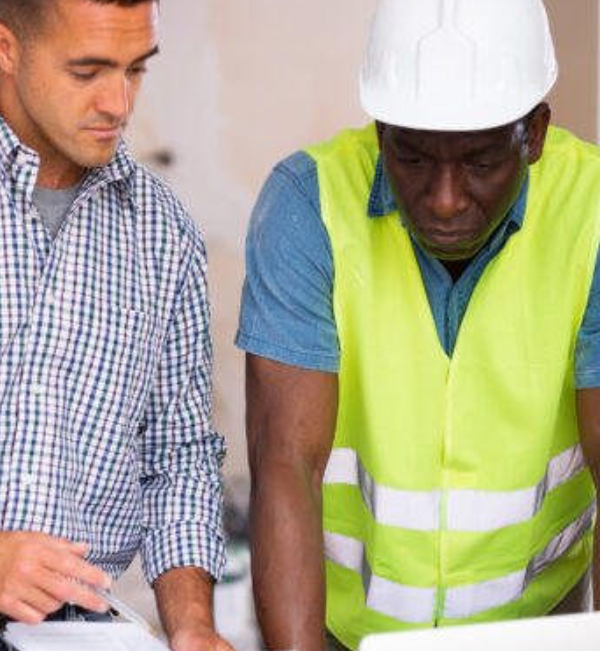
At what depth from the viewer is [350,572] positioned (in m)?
1.82

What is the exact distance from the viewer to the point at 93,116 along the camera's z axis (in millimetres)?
1548

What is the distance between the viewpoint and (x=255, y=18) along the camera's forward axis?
632 cm

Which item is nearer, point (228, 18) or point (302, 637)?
point (302, 637)

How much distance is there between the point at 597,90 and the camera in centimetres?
614

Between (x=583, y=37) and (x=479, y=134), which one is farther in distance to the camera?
(x=583, y=37)

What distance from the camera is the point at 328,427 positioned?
1684mm

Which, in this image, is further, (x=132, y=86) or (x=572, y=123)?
(x=572, y=123)

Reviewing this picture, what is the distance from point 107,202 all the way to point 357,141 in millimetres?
313

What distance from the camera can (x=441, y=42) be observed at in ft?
5.08

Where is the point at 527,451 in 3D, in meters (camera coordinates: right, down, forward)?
(0.26, 0.15, 1.73)

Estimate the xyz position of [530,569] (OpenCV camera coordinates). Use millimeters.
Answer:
(283, 299, 1827)

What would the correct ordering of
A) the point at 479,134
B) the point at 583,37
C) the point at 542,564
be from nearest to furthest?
the point at 479,134
the point at 542,564
the point at 583,37

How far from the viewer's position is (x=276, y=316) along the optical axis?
5.44 ft

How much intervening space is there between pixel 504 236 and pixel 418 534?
36 centimetres

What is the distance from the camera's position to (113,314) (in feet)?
5.38

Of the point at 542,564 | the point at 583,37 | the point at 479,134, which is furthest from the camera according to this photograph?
the point at 583,37

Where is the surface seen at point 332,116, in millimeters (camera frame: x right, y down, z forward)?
(138, -892, 6383)

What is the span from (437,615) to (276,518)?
268 millimetres

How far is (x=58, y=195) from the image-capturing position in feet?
5.46

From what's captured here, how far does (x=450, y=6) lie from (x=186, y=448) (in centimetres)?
59

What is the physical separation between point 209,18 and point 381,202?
15.6 feet

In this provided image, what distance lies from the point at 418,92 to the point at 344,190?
0.73 feet
